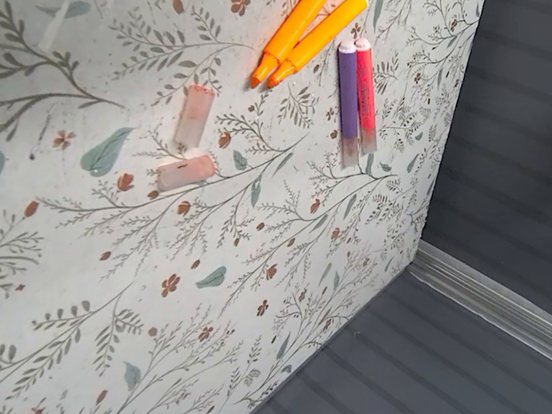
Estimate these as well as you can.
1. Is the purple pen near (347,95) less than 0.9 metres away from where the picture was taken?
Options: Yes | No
Yes
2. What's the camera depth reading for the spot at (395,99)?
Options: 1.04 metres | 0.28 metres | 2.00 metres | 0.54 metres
0.54 metres
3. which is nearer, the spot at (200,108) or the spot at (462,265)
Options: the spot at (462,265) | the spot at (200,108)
the spot at (200,108)
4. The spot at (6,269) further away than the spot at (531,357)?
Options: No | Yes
No
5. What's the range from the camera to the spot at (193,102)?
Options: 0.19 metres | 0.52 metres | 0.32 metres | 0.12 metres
0.32 metres
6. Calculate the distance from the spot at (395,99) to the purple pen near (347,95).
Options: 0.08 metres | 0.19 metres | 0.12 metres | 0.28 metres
0.12 metres
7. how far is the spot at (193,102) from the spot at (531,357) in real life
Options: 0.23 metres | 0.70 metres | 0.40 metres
0.70 metres
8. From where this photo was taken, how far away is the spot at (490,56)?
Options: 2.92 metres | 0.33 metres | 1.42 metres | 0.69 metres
0.69 metres
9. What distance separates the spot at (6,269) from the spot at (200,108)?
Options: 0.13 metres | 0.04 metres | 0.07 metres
0.13 metres
